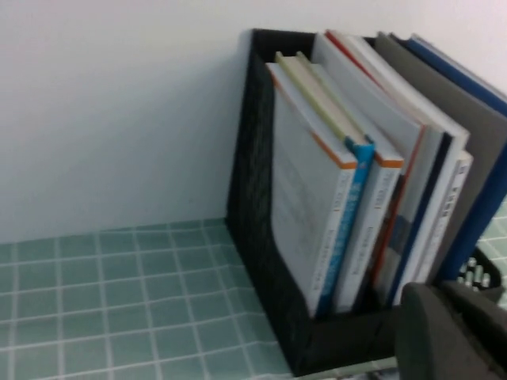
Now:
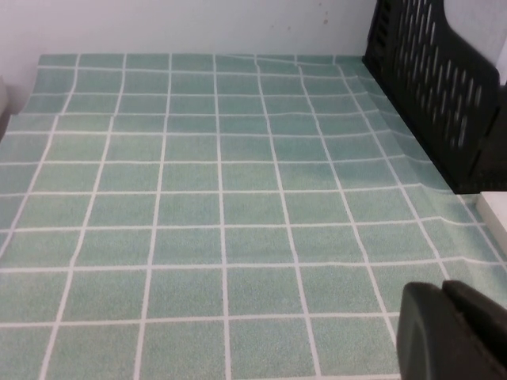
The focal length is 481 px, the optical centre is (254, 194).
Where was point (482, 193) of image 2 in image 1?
[310, 375]
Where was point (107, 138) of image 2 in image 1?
[10, 355]
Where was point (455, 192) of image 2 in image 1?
[293, 375]
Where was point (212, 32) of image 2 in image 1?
[95, 220]
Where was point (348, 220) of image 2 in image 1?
out of view
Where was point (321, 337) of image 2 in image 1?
out of view
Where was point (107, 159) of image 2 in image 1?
out of view
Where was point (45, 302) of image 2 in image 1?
out of view
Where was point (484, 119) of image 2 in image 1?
[303, 338]
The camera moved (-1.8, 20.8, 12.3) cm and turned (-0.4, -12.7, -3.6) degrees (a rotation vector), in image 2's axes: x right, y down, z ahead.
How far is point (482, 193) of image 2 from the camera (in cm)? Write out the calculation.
In image 1: (310, 375)
Lens distortion: small
Without the rotation = (310, 375) rotated by (0.4, 12.7, 3.6) degrees = (410, 387)
Shift in y = 387 − 193 = 194 px
Pixels from centre = 387 − 194 = 193 px
Depth = (focal length × move down − pixels from centre × move ahead) / shift = (481 × 20.8 − 193 × 12.3) / 194 = (10004.8 − 2373.9) / 194 = 7630.9 / 194 = 39.3 cm
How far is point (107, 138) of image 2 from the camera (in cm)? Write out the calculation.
In image 1: (10, 355)
Lens distortion: small
Without the rotation = (10, 355) rotated by (0.4, 12.7, 3.6) degrees = (124, 327)
Shift in y = 327 − 138 = 189 px
Pixels from centre = 327 − 194 = 133 px
Depth = (focal length × move down − pixels from centre × move ahead) / shift = (481 × 20.8 − 133 × 12.3) / 189 = (10004.8 − 1635.9) / 189 = 8368.9 / 189 = 44.3 cm
